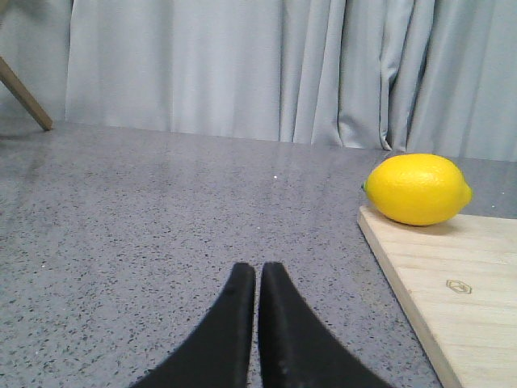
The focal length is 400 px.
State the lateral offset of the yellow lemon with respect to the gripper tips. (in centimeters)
13.8 right

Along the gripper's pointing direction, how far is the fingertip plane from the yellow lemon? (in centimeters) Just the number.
21.5

